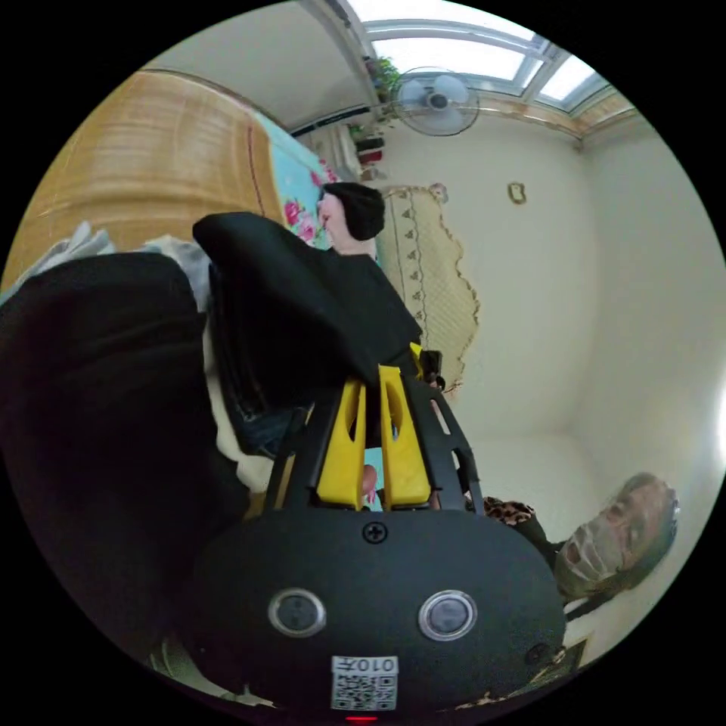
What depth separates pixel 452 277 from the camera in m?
1.497

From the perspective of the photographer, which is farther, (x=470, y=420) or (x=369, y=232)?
(x=470, y=420)

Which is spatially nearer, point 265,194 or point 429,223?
point 265,194

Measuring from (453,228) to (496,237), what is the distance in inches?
15.28

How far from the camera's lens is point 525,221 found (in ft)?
4.099

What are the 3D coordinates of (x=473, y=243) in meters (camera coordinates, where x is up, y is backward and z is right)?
(1.067, -1.457, 0.915)

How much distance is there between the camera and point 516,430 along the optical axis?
2055 mm

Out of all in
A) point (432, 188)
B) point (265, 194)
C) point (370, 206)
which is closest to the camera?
point (265, 194)

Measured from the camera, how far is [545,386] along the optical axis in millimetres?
1759

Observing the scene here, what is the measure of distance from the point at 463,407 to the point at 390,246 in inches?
67.23

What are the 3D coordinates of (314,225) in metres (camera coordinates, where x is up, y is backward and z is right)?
(0.538, -0.672, -0.187)

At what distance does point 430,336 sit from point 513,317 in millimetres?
829

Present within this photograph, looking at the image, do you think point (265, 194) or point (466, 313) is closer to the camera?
point (265, 194)

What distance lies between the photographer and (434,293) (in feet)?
5.176

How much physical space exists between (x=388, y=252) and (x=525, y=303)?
4.259ft

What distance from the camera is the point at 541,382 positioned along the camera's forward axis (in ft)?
5.787

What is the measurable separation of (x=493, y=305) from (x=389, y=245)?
103.2cm

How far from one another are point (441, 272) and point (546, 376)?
154.0 cm

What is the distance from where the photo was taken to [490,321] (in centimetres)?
168.1

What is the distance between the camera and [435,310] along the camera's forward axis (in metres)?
1.622

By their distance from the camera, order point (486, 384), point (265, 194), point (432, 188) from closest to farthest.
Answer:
point (265, 194) < point (432, 188) < point (486, 384)

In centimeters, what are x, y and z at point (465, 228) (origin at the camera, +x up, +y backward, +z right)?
(118.3, -142.6, 84.3)

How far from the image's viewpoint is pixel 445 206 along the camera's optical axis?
1.383m
